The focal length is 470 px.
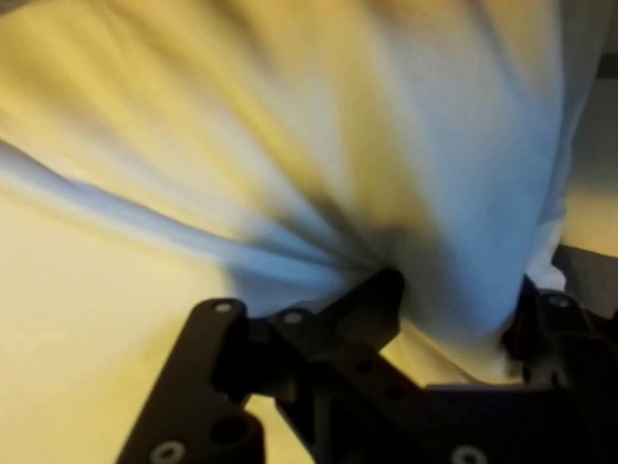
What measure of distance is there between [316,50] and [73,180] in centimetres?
9.5

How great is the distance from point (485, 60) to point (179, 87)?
3.65 inches

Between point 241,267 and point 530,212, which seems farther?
point 241,267

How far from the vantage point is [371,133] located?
0.14m

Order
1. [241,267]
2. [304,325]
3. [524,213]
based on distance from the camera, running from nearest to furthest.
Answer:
[304,325]
[524,213]
[241,267]

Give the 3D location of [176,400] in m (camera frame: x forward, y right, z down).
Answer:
(0.093, -0.025, 0.032)

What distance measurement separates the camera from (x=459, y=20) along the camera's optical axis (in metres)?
0.13

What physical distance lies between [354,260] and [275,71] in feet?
0.22

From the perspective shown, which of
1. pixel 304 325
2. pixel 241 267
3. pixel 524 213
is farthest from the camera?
pixel 241 267

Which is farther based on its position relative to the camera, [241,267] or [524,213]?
[241,267]

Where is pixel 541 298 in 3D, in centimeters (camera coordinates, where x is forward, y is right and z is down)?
(12.9, 6.6, 1.9)

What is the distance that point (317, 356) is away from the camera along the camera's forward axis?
101 mm

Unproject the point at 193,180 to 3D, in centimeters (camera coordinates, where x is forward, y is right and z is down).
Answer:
(16.2, -3.8, -1.7)

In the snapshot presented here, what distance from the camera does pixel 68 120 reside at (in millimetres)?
163

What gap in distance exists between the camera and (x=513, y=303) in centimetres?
14.4

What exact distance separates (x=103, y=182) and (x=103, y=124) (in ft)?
0.07

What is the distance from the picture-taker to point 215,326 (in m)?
0.12

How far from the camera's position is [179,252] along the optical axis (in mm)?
174

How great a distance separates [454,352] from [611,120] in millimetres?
100

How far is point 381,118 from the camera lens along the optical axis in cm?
13.9

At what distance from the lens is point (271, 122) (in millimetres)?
148

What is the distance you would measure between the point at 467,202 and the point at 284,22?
76 millimetres
